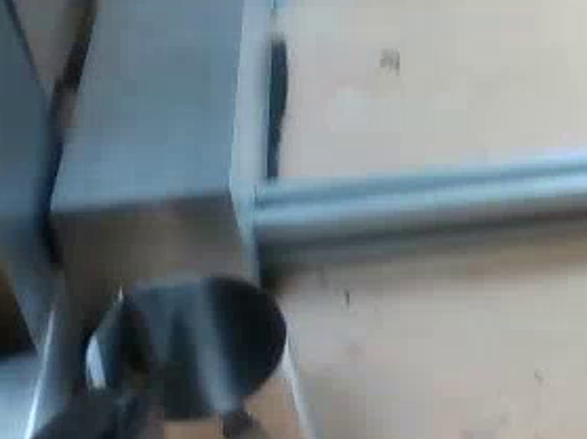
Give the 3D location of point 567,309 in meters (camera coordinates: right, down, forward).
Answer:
(0.121, 0.040, 0.561)

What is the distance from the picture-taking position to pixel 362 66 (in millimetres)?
740

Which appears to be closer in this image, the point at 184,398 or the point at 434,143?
the point at 184,398

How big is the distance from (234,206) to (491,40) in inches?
10.20

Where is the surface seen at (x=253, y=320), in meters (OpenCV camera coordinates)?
(-0.015, 0.037, 0.478)

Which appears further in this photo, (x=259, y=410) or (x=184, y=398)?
(x=184, y=398)

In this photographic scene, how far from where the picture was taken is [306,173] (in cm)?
67.1

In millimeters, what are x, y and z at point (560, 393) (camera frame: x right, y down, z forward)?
(110, 72, 526)

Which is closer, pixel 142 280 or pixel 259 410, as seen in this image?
pixel 259 410

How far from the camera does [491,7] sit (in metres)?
0.766

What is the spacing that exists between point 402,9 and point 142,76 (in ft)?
0.731

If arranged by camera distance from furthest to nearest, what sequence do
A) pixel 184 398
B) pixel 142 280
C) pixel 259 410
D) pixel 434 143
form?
pixel 434 143, pixel 142 280, pixel 184 398, pixel 259 410

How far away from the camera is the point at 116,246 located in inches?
21.85

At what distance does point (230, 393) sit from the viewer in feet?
1.612

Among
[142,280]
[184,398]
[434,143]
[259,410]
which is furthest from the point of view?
[434,143]

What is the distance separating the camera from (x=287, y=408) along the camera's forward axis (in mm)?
450

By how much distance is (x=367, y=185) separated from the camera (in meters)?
0.601

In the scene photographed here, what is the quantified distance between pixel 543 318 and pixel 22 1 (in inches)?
14.52

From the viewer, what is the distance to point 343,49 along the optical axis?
757mm

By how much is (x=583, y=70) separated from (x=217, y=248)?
0.259 m

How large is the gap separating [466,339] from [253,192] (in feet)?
0.410

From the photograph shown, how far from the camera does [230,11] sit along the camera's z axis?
2.154ft

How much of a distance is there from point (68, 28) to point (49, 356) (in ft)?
0.820
